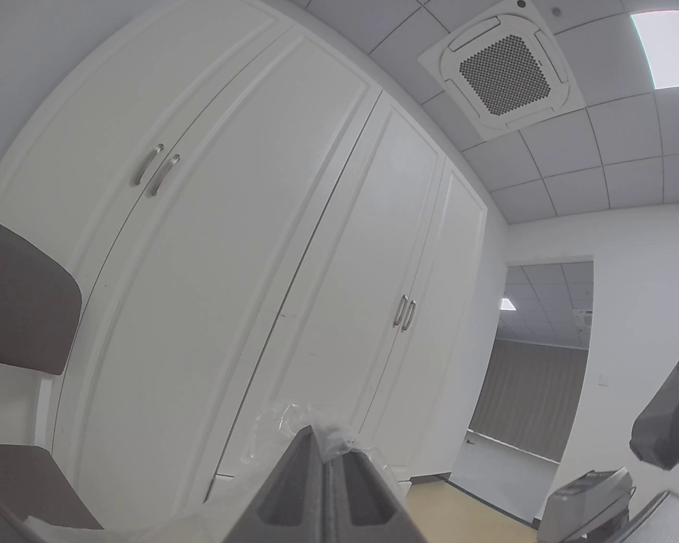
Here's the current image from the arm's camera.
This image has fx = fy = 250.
**Estimate depth: the spot at (432, 294).**
89.7 cm

**At what distance from the camera does the spot at (106, 364) appear?**
35.8 cm

**Which one is deeper in the image, the spot at (220, 385) or the spot at (483, 410)?**
the spot at (483, 410)

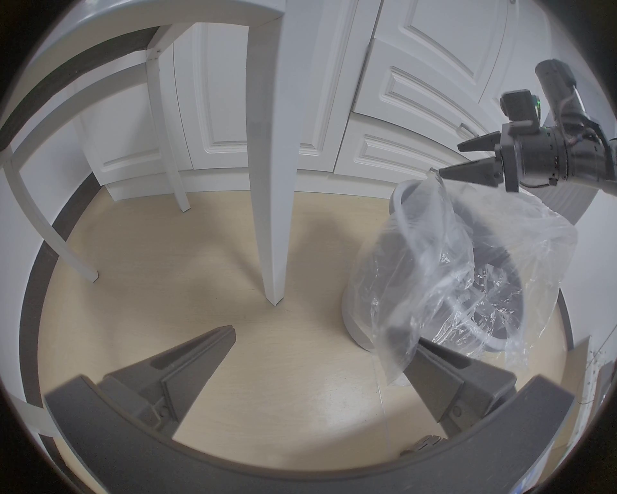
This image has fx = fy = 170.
**Estimate depth: the spot at (214, 119).**
29.4 cm

**At what distance from the camera does the spot at (193, 121) appear?**
28.2 cm

**Which one is deeper in the image, the spot at (252, 167) or the spot at (358, 112)?**
the spot at (358, 112)

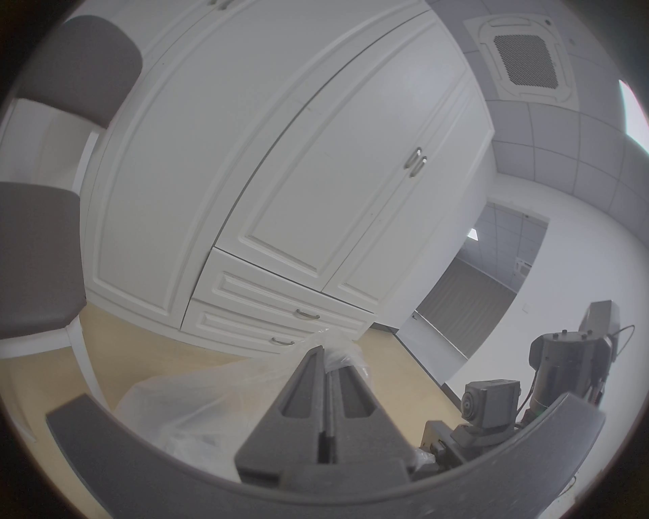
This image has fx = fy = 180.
**Estimate depth: the spot at (173, 261).**
39.6 cm

**At what distance from the camera does the spot at (368, 254) appear?**
66.1 cm

**Which one is deeper in the image, the spot at (340, 113) or the spot at (404, 297)?**
the spot at (404, 297)

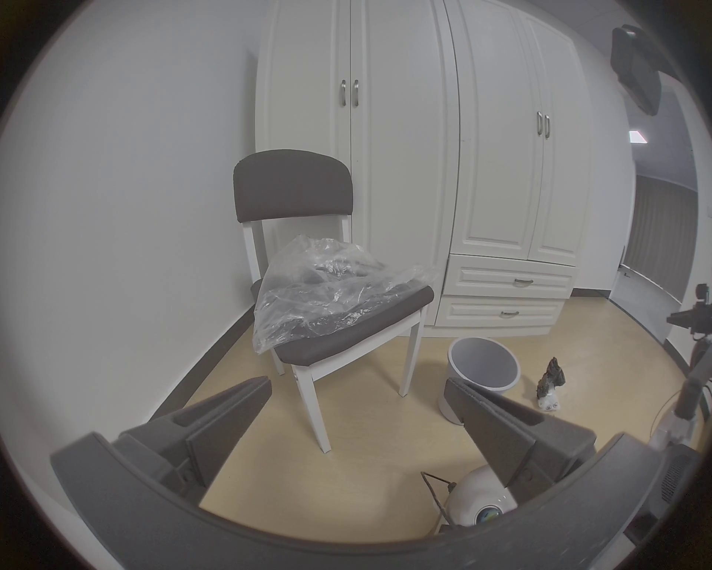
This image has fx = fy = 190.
**Estimate depth: the spot at (353, 460).**
43.6 cm

**At what distance from the camera does the spot at (433, 353) appear?**
84.0 cm

**Which one is deeper in the image, the spot at (278, 215) or the spot at (221, 326)?**
the spot at (221, 326)

